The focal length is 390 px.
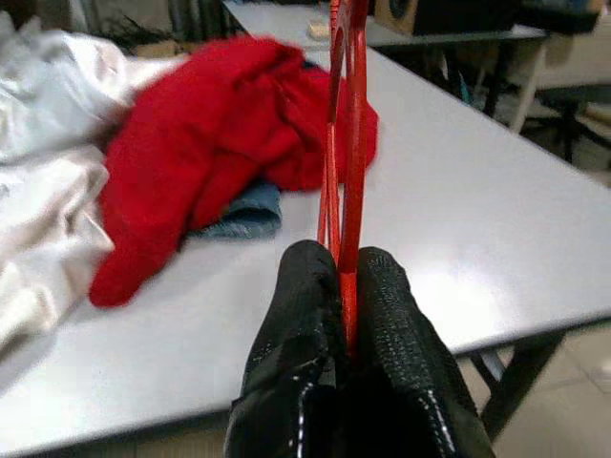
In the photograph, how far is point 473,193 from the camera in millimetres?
343

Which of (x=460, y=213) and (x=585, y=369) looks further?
(x=585, y=369)

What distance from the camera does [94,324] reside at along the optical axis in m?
0.23

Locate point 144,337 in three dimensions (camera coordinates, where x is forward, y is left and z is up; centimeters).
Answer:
(21.9, 9.1, -6.3)

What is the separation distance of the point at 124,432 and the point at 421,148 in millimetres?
361

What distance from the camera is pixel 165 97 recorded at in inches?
11.22

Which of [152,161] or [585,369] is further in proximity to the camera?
[585,369]

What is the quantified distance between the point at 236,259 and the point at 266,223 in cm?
3.5

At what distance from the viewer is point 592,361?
942 mm

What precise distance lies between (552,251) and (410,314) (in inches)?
10.77

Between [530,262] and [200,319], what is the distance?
9.03 inches

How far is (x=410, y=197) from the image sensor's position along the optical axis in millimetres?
336

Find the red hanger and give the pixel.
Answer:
(345, 143)

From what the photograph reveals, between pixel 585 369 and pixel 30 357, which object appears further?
pixel 585 369

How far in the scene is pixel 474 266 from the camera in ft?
0.88

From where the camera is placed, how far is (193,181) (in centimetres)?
26.2

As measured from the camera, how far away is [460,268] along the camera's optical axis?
26.8 cm

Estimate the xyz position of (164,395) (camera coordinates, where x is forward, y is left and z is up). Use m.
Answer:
(0.193, 0.070, -0.085)
